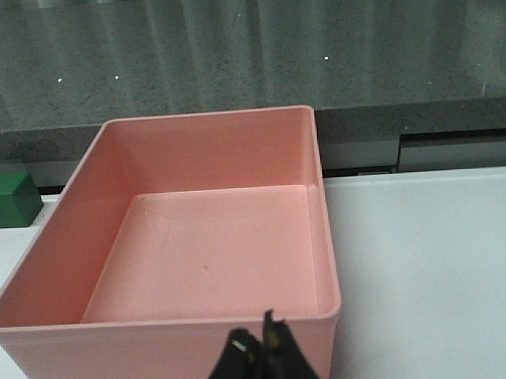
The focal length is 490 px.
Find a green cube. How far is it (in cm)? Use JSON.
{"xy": [9, 200], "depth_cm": 57.4}
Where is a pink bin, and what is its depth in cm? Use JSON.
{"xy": [186, 228], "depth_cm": 55.8}
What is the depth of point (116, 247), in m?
0.543
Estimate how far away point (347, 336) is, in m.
0.423
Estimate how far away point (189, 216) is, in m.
0.577
